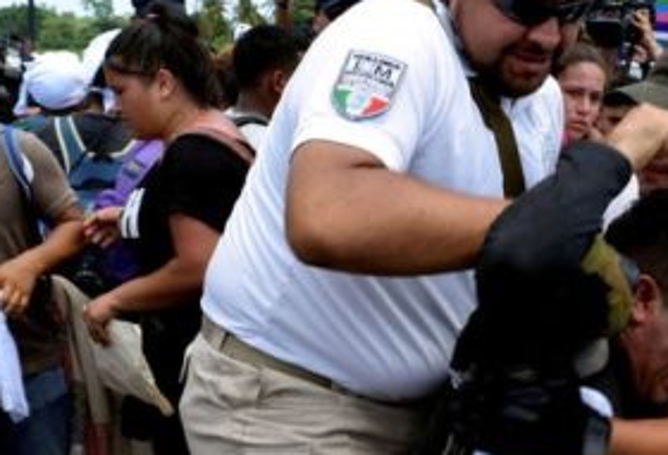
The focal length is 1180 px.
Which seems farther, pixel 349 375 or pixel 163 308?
pixel 163 308

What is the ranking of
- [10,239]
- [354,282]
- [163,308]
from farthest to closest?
[10,239]
[163,308]
[354,282]

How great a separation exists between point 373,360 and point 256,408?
227 mm

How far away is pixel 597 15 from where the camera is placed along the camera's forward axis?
166 inches

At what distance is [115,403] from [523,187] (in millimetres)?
1938

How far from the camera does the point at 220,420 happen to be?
2.03 meters

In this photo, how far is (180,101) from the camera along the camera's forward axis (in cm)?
333

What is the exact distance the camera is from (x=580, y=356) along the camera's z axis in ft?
4.50

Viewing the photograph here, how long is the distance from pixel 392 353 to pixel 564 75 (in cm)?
159

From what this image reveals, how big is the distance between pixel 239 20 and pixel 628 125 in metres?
18.3

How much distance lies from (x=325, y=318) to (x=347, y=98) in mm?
421

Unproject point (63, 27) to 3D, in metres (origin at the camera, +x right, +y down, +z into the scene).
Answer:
(-15.64, -11.58, 72.06)

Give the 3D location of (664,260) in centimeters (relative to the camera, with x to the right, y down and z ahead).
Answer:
(51, 5, 178)

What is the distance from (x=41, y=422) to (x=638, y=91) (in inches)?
80.5

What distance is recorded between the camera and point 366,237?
1446 millimetres

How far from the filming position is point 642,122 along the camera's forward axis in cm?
174

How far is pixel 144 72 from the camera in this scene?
3321 mm

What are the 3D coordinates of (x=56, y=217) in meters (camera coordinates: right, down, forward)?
(-0.80, -0.02, 3.53)

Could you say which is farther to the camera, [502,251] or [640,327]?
[640,327]

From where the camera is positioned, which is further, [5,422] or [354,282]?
[5,422]

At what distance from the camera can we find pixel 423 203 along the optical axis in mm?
1448

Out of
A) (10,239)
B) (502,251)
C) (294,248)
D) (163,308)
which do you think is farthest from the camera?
(10,239)

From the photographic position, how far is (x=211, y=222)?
113 inches
